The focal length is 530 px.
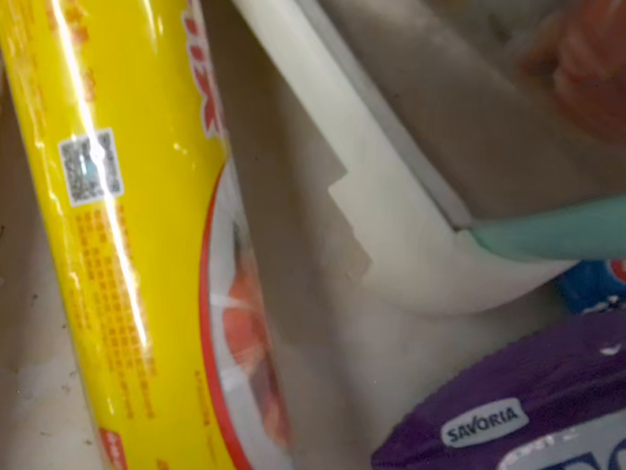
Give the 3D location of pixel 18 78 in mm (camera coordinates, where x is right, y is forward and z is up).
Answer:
(-54, 89, 28)

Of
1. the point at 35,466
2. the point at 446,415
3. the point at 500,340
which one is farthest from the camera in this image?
the point at 500,340

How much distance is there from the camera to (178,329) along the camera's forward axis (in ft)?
0.30

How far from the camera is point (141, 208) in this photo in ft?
0.29

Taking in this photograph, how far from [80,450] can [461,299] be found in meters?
0.10

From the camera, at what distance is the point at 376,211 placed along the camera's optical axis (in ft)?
0.45

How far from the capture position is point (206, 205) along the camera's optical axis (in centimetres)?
9.4

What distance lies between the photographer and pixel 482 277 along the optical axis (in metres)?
0.14

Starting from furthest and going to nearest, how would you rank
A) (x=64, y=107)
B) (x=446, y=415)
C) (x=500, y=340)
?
(x=500, y=340), (x=446, y=415), (x=64, y=107)

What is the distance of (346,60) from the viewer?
0.13m

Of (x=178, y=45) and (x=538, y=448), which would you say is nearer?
(x=178, y=45)

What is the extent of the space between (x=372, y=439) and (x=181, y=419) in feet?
0.29

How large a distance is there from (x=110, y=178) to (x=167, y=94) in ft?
0.06

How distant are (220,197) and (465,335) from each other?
0.351 feet

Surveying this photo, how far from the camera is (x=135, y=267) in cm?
8.9

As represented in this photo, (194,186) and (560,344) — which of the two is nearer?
(194,186)

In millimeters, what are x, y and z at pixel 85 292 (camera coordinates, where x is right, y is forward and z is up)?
(-42, 90, -10)

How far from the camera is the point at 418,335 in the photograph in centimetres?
17.3

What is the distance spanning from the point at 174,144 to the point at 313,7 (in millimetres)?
55

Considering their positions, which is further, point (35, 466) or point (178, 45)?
point (35, 466)

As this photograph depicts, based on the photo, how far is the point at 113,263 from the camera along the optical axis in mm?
89

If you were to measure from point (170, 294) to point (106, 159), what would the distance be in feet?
0.08

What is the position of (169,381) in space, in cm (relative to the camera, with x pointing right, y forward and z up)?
(-2.6, 9.0, -2.4)
